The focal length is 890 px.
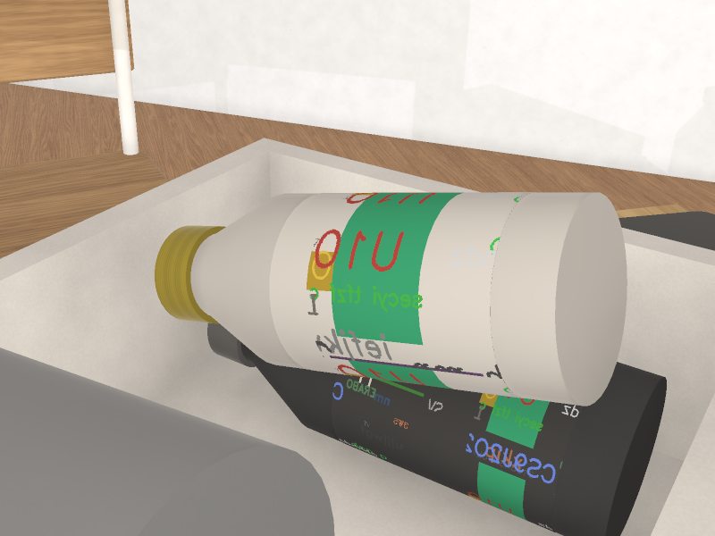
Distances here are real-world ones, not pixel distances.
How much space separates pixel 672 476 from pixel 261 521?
189 millimetres

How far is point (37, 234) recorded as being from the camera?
4.422ft

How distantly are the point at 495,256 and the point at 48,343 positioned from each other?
0.474 feet

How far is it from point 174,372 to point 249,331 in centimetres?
9.6

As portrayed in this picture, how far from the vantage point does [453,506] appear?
0.903 feet

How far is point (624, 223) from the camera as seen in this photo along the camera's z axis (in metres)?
0.450

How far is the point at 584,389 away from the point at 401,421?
0.229ft

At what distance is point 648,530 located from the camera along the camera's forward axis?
0.881 ft

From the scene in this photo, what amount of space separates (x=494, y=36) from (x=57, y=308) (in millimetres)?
2749

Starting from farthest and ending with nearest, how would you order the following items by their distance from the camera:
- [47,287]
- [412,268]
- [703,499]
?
[47,287] → [412,268] → [703,499]

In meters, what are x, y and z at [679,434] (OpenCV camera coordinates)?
(0.106, 0.055, 0.294)

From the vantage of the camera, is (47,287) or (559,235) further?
(47,287)

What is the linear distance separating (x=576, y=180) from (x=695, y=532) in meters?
2.738

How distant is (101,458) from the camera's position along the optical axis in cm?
13.3

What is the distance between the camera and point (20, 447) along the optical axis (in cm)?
13.8

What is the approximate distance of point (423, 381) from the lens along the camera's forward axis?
0.223m

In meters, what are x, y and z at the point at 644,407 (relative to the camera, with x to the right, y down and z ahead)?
(0.076, 0.037, 0.237)

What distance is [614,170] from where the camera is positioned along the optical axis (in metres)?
2.905

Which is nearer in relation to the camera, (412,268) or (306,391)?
(412,268)

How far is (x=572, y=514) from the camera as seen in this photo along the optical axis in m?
0.240

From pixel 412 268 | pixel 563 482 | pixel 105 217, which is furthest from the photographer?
pixel 105 217

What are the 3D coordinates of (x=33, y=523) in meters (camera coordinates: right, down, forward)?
(-0.046, 0.036, 0.126)
